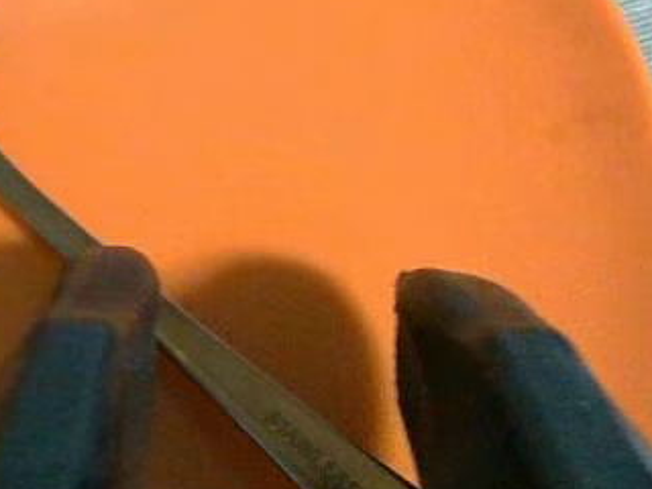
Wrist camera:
Need the closer of the spot at pixel [642, 113] and the spot at pixel [147, 294] to the camera.

spot at pixel [147, 294]

How far from the spot at pixel [147, 294] is the spot at pixel [595, 11]? Report lengths in cm. No need to be exact. Just the number.

10

What distance separates the spot at pixel [37, 109] from the camera? Report lengths in cm. No need to be exact. Just the number.

12

Seen from the camera, which is farther off, the spot at pixel [595, 11] or the spot at pixel [117, 210]?

spot at pixel [595, 11]

